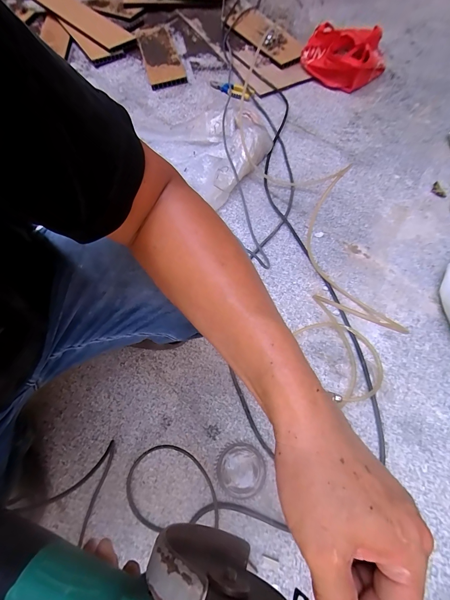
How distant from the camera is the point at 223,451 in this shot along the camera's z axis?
581 millimetres

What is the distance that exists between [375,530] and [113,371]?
62.0 cm

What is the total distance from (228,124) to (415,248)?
28.03 inches

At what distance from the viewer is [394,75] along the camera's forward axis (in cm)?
118.9

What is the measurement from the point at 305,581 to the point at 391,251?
76.0 cm

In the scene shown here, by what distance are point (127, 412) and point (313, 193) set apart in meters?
0.81

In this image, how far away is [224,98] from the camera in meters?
1.10

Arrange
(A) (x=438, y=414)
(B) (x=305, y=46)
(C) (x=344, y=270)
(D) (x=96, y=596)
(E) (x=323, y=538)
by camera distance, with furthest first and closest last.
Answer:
(B) (x=305, y=46) → (C) (x=344, y=270) → (A) (x=438, y=414) → (D) (x=96, y=596) → (E) (x=323, y=538)

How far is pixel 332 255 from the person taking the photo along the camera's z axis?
0.78 meters

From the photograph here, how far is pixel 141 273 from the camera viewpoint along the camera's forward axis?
0.34 meters

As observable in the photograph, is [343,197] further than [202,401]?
Yes

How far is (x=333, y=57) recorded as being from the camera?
1.04 metres

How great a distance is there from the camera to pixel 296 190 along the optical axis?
2.893 feet

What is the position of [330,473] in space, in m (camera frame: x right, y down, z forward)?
(0.061, 0.100, 0.161)

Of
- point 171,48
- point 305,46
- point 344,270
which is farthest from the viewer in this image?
point 171,48

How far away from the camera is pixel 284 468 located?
172 mm

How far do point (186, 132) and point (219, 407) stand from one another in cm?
91.6

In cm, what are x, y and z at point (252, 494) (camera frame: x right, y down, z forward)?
(5.3, 37.6, 54.3)

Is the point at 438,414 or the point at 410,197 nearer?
the point at 438,414

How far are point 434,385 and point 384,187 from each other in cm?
60.9

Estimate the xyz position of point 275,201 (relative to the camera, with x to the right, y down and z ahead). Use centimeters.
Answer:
(15.8, -31.0, 88.2)

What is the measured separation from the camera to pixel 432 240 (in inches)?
31.05

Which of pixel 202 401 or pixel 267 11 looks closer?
pixel 202 401
